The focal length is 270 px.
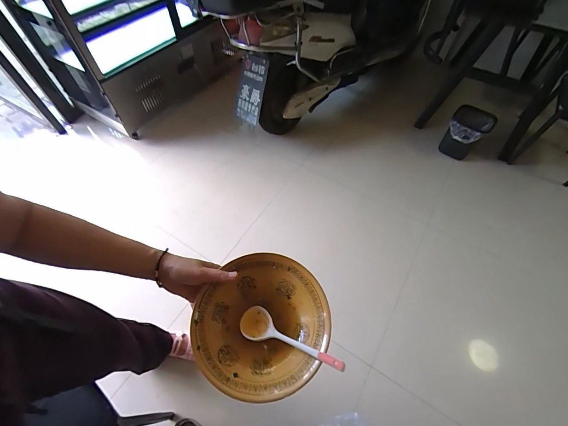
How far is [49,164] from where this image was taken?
204.1 cm

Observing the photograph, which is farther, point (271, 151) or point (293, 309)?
point (271, 151)

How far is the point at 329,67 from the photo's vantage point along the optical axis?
4.949ft

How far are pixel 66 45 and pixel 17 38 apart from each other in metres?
0.347

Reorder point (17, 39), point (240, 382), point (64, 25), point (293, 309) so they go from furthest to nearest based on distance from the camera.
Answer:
point (17, 39) → point (64, 25) → point (293, 309) → point (240, 382)

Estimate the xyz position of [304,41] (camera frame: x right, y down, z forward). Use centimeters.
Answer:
(10.4, -84.8, 134.2)

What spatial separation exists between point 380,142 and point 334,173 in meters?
0.418

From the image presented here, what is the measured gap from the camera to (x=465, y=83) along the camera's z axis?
1521 mm

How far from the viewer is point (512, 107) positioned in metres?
1.927

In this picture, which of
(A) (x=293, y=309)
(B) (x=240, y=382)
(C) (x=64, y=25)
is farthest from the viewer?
(C) (x=64, y=25)

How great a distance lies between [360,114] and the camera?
6.467 ft

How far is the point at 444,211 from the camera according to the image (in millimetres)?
1462

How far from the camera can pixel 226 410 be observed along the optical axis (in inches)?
41.44

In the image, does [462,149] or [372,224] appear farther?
[462,149]

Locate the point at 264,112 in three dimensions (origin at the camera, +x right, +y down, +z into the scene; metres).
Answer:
(-0.113, -0.590, 1.600)

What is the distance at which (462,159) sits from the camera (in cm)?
163.4

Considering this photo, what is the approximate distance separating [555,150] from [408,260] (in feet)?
3.920

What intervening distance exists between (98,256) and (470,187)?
176.1 cm

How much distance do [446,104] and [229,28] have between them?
133.7 cm

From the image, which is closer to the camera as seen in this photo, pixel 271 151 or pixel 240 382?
pixel 240 382

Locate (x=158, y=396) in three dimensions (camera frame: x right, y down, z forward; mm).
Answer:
(-471, 691, 1020)

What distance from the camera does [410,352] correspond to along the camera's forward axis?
1.123 m

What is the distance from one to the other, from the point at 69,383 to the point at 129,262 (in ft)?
1.516
